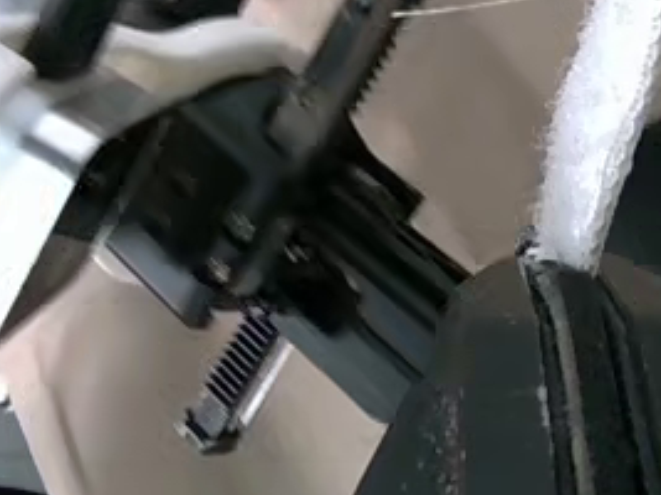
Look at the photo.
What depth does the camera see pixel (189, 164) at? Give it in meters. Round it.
Approximately 0.19 m.
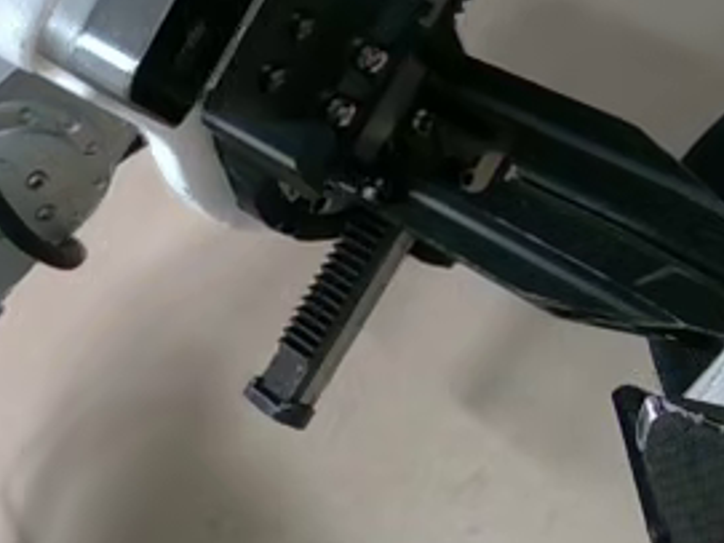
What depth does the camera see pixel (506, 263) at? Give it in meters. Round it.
Approximately 0.17 m.
